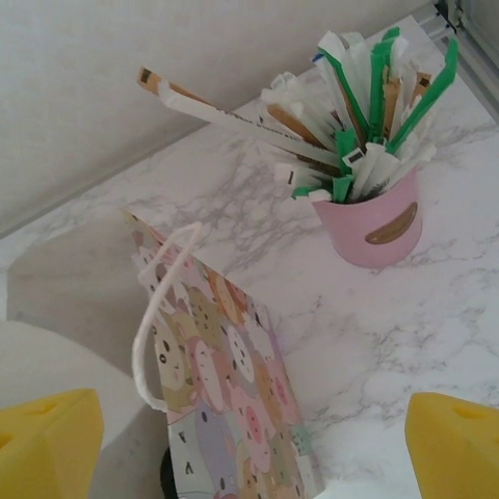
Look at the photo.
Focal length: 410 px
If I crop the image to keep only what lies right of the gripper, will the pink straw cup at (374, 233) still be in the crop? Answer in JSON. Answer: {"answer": "yes"}
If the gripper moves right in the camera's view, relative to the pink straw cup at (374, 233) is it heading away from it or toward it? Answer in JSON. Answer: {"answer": "toward it"}
